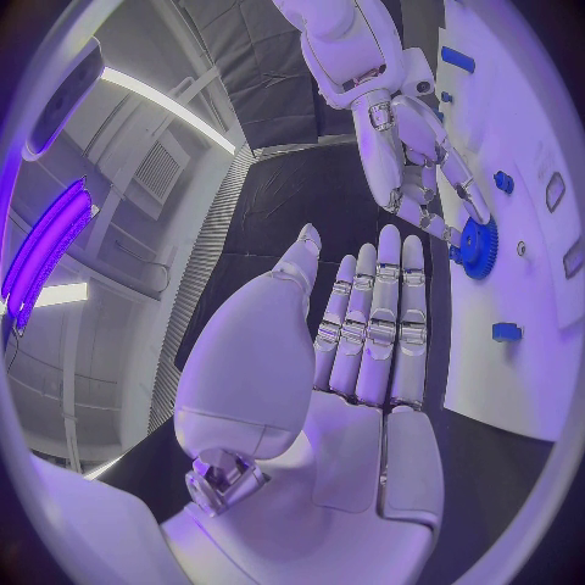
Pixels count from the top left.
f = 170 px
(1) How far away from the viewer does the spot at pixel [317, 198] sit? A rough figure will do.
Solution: It's about 94 centimetres away.
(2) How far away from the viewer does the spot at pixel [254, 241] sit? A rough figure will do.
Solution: It's about 108 centimetres away.
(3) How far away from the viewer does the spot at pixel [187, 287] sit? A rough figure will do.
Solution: It's about 140 centimetres away.
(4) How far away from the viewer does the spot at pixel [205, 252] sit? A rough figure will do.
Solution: It's about 140 centimetres away.
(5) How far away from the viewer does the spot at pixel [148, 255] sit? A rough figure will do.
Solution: It's about 156 centimetres away.
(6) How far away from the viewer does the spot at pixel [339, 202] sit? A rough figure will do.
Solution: It's about 85 centimetres away.
